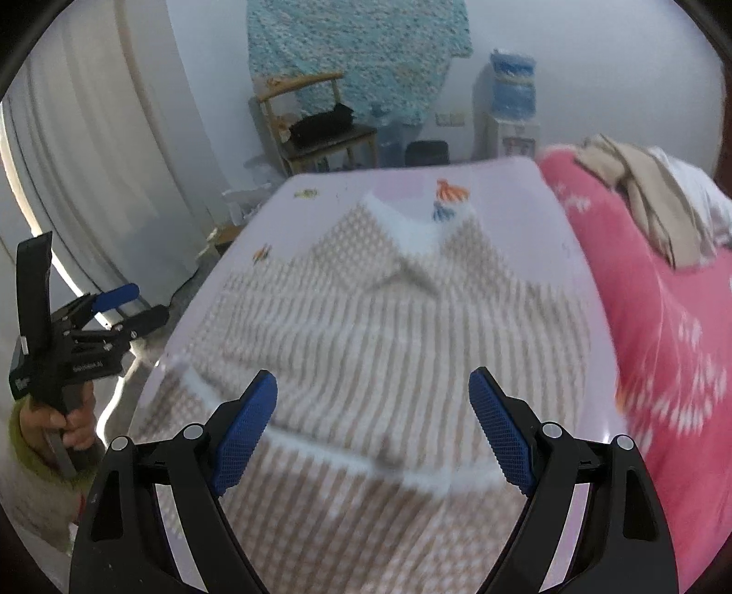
Operator: What's the distance from my viewpoint to the large beige-and-white patterned sweater seen at (389,320)?
Robot: 26.0 cm.
